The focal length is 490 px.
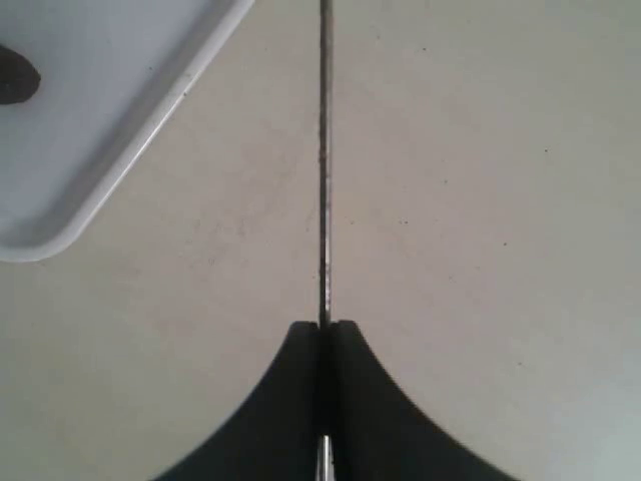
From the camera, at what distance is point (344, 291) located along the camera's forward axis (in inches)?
9.39

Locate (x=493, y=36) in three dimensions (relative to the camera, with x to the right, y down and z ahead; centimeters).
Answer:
(8.5, -8.9, 24.2)

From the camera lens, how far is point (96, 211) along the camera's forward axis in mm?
226

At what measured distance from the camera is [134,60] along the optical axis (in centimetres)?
23.2

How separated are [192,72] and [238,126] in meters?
0.032

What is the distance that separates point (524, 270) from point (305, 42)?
15.3 cm

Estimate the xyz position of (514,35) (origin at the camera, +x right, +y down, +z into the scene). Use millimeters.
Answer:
(95, -90, 243)

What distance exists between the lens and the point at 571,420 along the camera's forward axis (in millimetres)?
246

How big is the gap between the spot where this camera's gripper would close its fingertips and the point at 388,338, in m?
0.126

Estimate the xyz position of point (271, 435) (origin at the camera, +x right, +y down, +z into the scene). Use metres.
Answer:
(-0.007, 0.031, 0.072)

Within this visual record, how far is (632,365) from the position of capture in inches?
9.73

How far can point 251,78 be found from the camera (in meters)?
0.236

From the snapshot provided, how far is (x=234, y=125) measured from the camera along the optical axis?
0.235 meters

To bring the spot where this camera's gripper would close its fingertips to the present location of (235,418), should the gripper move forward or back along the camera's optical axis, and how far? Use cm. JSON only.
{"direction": "back", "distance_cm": 4.3}

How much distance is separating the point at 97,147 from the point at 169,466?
153 mm

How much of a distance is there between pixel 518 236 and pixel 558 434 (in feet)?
0.326

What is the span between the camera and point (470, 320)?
0.795 ft

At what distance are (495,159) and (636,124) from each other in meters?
0.073

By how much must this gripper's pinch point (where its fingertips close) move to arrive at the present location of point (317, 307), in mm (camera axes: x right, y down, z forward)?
(-2, 8, 117)

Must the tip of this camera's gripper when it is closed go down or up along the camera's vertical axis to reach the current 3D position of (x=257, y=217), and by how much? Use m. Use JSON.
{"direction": "up", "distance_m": 0.035}

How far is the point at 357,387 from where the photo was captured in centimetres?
8.6

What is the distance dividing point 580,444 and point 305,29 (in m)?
0.243
